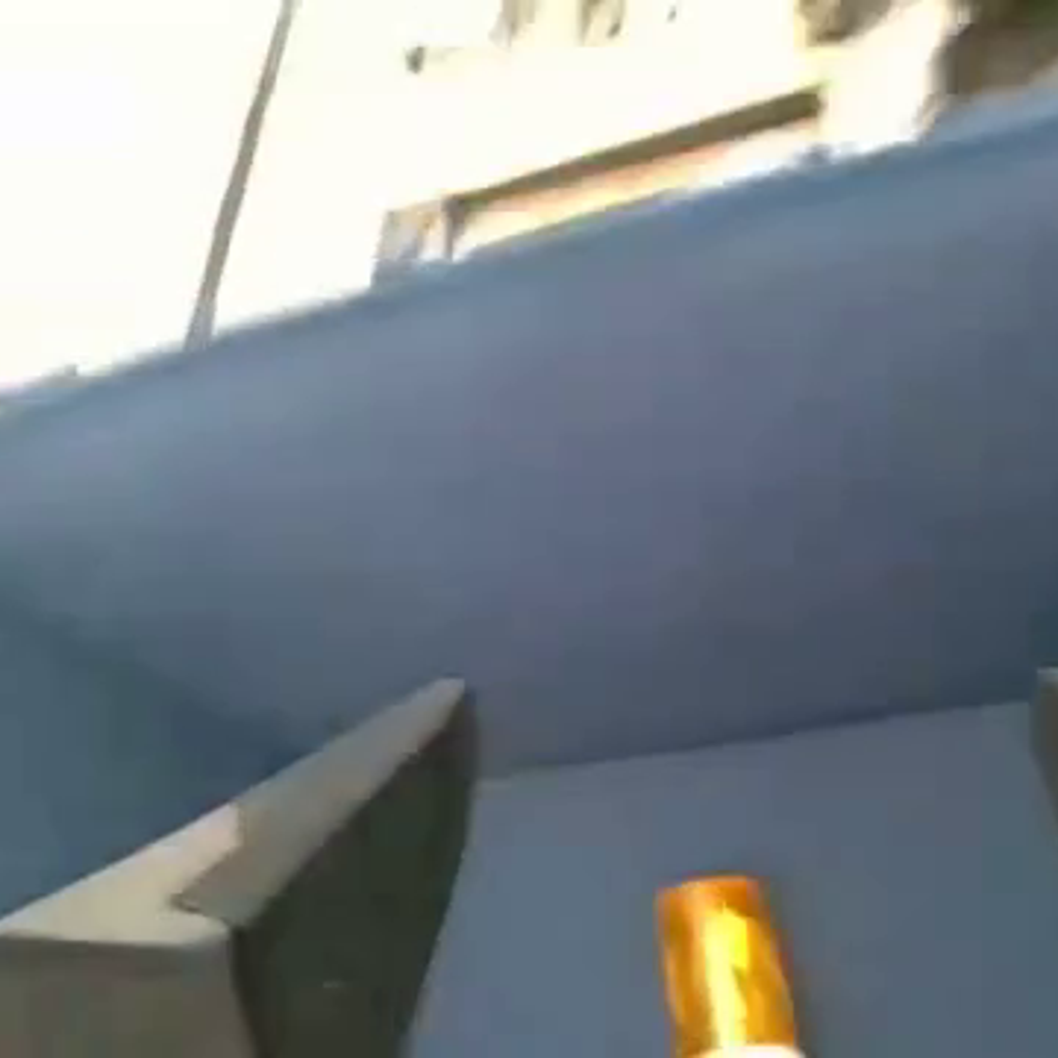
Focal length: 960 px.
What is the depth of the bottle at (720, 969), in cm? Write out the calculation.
True size: about 4.3 cm
Endpoints: (662, 977), (785, 962)
Size in pixels = sqrt((785 - 662)^2 + (977 - 962)^2) = 124 px
Distance from the camera = focal length * true size / size in pixels = 960 * 4.3 / 124 = 33.3 cm
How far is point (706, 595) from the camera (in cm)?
30.1
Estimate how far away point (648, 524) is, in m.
0.27
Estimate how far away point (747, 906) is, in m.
0.34
